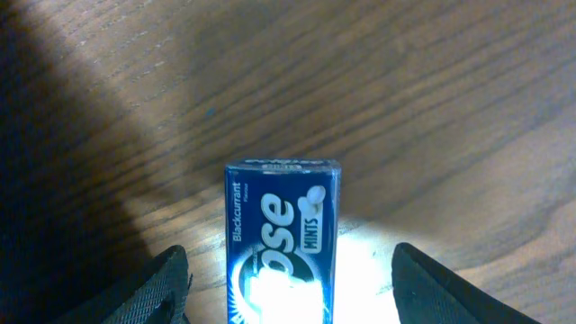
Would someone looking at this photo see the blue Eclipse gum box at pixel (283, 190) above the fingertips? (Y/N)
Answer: Y
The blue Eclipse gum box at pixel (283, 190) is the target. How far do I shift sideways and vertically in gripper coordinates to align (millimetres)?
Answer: 1 mm left, 23 mm up
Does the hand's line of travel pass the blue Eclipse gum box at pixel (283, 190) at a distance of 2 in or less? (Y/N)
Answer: Y
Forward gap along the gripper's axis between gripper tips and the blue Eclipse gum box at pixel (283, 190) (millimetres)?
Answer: 11 mm
